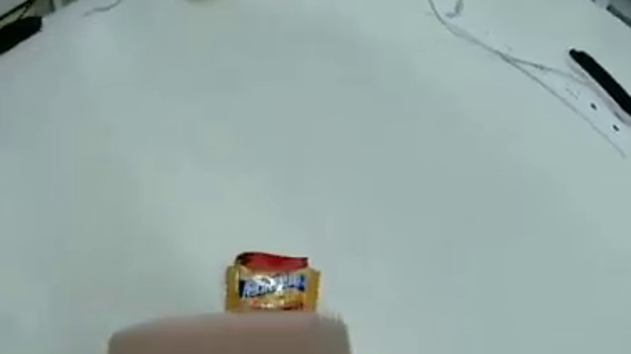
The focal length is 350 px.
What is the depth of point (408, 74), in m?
0.27
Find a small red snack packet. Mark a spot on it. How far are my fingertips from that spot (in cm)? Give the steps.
Where the fingertips would meet: at (293, 333), depth: about 12.8 cm
Small red snack packet: at (266, 281), depth: about 15.3 cm
Ahead = object depth - fingertip depth = 15.3 - 12.8 = 2.5 cm
Right of the fingertips: about -1.0 cm
Down from the fingertips: about -1.5 cm
Straight-line distance = sqrt(ahead^2 + right^2 + down^2) = sqrt(2.5^2 + (-1.0)^2 + (-1.5)^2) = 3.1 cm
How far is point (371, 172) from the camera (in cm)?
21.3
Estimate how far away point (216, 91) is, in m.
0.28
